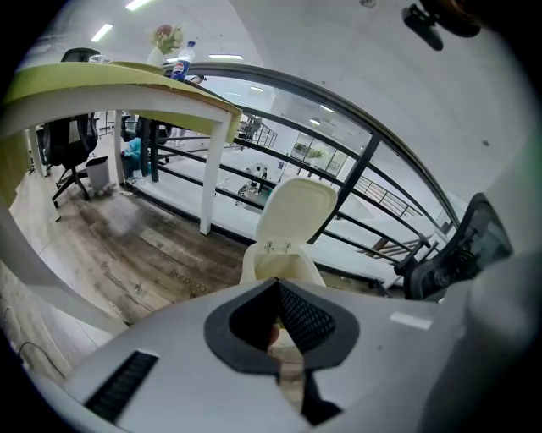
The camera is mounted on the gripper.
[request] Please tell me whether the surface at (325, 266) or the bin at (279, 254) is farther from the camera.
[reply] The surface at (325, 266)
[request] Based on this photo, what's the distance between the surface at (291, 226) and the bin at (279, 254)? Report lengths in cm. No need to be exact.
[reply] 11 cm
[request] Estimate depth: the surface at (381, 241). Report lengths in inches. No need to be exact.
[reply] 98 in
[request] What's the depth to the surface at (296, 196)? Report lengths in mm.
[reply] 276 mm
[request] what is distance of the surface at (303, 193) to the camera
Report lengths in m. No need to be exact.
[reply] 0.27 m
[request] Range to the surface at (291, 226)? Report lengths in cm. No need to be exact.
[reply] 35 cm
